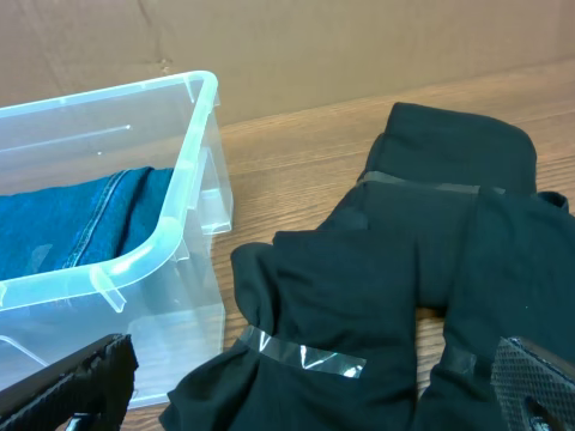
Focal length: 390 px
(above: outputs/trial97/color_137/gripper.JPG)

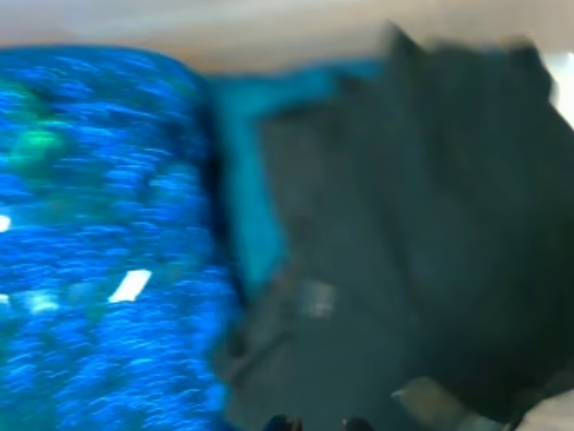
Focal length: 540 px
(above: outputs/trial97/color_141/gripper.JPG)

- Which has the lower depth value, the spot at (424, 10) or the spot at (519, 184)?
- The spot at (519, 184).
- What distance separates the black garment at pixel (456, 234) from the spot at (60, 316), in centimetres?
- 19.0 cm.
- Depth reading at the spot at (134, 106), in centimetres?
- 26.2 cm.
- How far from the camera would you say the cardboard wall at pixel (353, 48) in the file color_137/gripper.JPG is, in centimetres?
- 57.3 cm.
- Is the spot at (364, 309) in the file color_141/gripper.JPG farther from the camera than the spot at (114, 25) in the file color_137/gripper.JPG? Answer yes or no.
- No.
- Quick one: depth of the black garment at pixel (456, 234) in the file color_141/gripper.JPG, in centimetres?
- 18.5 cm.
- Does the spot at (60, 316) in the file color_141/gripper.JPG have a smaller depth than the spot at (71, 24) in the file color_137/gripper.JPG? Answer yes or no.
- Yes.
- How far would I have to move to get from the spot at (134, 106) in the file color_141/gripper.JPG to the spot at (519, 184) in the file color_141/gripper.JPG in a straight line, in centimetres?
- 17.5 cm.
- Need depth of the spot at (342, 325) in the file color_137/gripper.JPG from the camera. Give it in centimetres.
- 23.7 cm.
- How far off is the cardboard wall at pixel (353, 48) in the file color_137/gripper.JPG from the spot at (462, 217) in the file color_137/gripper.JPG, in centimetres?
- 38.2 cm.
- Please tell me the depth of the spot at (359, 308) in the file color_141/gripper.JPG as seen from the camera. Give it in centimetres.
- 19.2 cm.
